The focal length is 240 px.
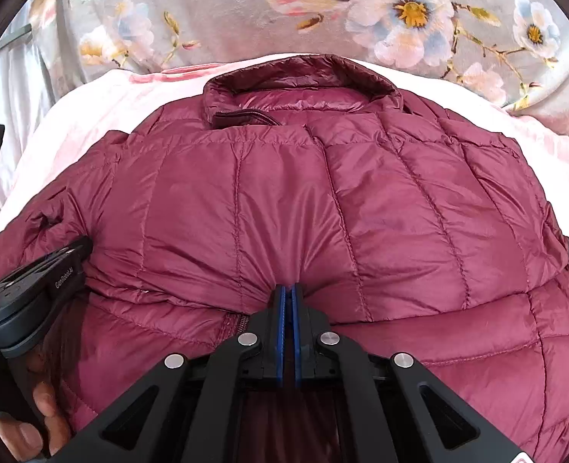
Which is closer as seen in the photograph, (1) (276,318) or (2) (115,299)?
(1) (276,318)

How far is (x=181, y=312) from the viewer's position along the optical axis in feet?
0.347

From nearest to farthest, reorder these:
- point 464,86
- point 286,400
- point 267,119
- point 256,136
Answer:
point 286,400 → point 256,136 → point 267,119 → point 464,86

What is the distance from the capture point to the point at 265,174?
5.87 inches

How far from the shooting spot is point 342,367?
6.1cm

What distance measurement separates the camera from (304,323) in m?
0.085

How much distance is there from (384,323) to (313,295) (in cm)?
3.7

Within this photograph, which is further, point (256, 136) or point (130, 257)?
point (256, 136)

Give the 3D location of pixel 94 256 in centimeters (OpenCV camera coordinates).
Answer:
(-13.5, 1.7, 12.7)

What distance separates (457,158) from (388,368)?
0.170 meters

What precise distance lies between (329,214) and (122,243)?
5.26 inches

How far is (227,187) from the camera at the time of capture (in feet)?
0.474

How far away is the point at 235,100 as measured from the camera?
0.264 m

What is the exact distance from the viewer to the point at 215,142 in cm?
17.6

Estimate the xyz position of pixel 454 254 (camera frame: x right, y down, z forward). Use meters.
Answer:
(0.095, 0.013, 0.106)

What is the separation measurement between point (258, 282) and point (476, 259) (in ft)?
0.412

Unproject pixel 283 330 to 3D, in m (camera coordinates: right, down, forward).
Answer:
(0.000, 0.038, 0.084)

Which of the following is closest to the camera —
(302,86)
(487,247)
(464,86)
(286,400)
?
(286,400)

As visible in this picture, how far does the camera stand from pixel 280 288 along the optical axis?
0.108 metres

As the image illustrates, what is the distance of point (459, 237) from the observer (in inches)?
4.36

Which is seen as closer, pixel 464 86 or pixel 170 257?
pixel 170 257

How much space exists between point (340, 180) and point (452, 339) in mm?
112

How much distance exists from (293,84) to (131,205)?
0.806 feet
